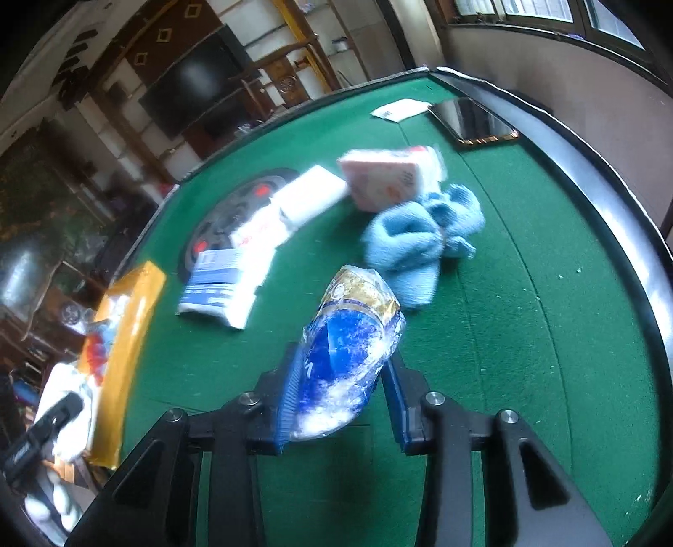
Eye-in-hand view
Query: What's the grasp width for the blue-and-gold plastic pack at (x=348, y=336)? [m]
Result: 0.035 m
